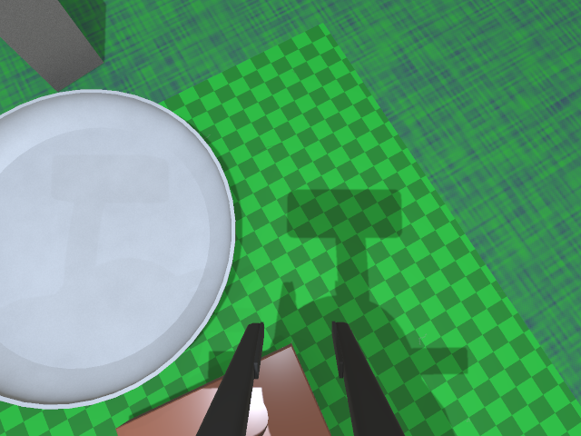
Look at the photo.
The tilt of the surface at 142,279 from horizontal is 0°.
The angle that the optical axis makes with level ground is 77°.
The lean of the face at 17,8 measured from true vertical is 0°.
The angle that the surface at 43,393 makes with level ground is 50°.
